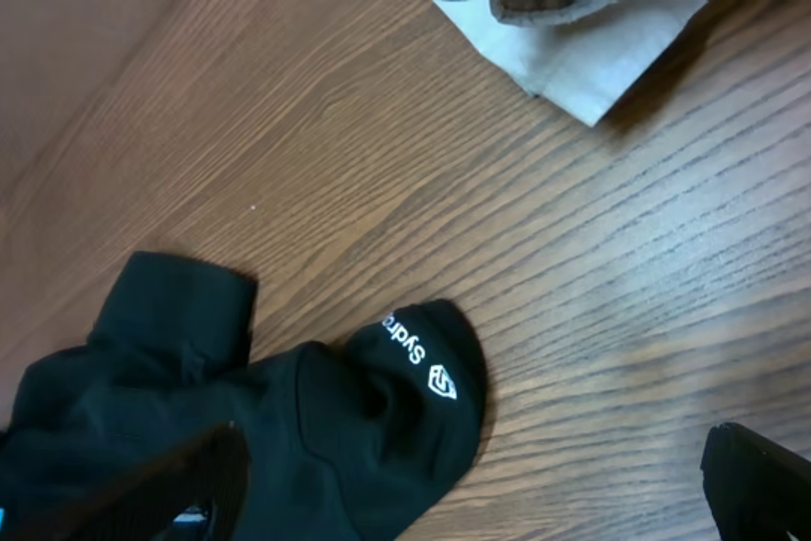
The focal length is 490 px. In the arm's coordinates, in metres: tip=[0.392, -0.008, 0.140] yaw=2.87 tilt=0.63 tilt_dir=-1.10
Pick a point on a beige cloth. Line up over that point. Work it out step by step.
Beige cloth: at (583, 68)
Where the gripper would land: (615, 349)
Error right in the picture ≈ -0.003 m
Error up in the picture ≈ 0.113 m
Picture right, in the arm's axes = (cos(yaw), sin(yaw)) = (cos(2.87), sin(2.87)) = (-0.963, 0.268)
Picture up, in the arm's axes = (-sin(yaw), cos(yaw)) = (-0.268, -0.963)
Move = error right * picture right + error up * picture up = -0.003 * (-0.963, 0.268) + 0.113 * (-0.268, -0.963) = (-0.027, -0.110) m
Goal = tip + move = (0.392, -0.008) + (-0.027, -0.110) = (0.365, -0.118) m
Length of the move = sqrt((-0.027)^2 + (-0.110)^2) = 0.113 m
Lined up to begin with (within 0.02 m)? 0.113 >= 0.02, so no
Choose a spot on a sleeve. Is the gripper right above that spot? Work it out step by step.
Sleeve: at (427, 368)
Where the gripper would land: (615, 349)
Error right in the picture ≈ -0.092 m
Error up in the picture ≈ -0.015 m
Picture right, in the arm's axes = (cos(yaw), sin(yaw)) = (cos(2.87), sin(2.87)) = (-0.963, 0.268)
Picture up, in the arm's axes = (-sin(yaw), cos(yaw)) = (-0.268, -0.963)
Move = error right * picture right + error up * picture up = -0.092 * (-0.963, 0.268) + (-0.015) * (-0.268, -0.963) = (0.093, -0.010) m
Goal = tip + move = (0.392, -0.008) + (0.093, -0.010) = (0.485, -0.018) m
Length of the move = sqrt(0.093^2 + (-0.010)^2) = 0.094 m
Lined up (within 0.02 m)? 0.094 >= 0.02, so no
